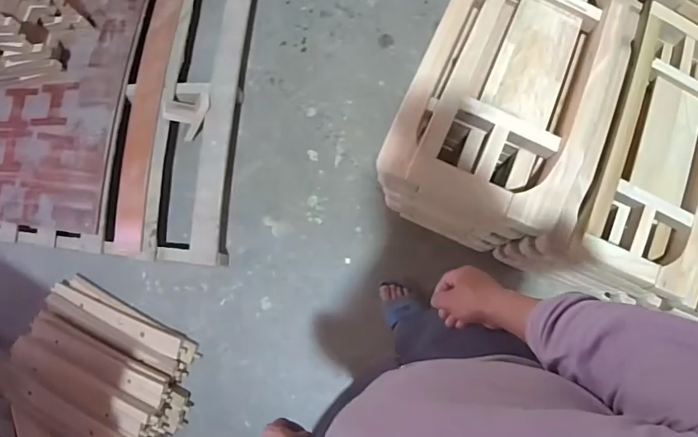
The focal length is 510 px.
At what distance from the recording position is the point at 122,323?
1280 mm

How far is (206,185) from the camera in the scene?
1.289 m

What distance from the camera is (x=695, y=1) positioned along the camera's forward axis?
717 millimetres

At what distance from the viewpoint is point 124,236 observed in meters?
1.289

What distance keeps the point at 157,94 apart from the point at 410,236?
31.92 inches

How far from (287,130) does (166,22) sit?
1.609 ft

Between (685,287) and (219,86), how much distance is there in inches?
47.44

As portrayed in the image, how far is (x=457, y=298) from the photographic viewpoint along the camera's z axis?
0.590m

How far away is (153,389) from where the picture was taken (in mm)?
1200

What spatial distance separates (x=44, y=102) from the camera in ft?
4.402

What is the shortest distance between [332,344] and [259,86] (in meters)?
0.755

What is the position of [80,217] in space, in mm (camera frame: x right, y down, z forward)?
(-755, 12, 1282)

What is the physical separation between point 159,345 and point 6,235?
62.0cm

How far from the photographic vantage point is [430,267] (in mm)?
1346

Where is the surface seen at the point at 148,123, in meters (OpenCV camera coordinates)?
(-0.564, -0.251, 1.318)

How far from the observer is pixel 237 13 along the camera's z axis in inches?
53.34

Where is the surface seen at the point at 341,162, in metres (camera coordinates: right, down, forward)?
(-0.021, -0.153, 1.395)

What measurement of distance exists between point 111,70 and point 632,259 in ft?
4.584
